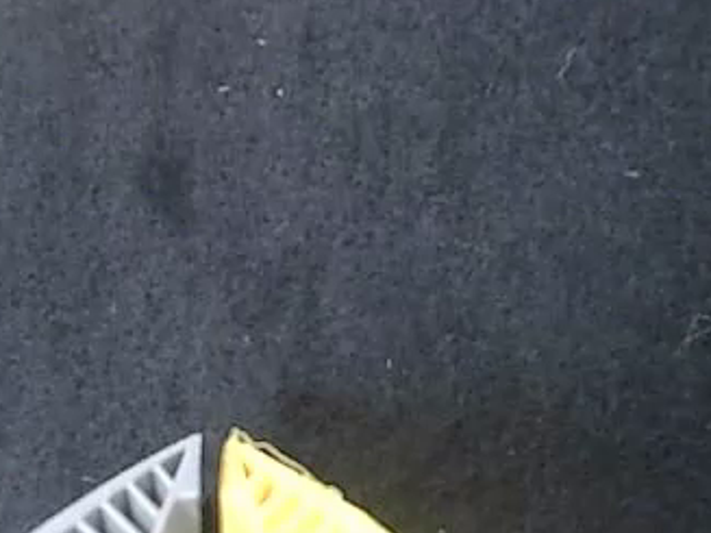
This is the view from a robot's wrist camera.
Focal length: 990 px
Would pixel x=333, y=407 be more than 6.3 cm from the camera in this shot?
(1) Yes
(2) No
(1) Yes
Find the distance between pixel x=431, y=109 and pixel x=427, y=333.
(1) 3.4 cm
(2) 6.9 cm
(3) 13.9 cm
(1) 3.4 cm
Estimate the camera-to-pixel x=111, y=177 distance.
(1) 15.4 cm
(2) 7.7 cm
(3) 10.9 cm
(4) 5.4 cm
(1) 15.4 cm
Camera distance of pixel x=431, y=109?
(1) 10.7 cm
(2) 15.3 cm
(2) 15.3 cm
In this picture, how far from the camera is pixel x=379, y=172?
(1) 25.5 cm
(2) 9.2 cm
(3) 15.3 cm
(3) 15.3 cm
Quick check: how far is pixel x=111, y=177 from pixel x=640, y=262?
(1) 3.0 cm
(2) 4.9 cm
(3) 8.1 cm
(3) 8.1 cm
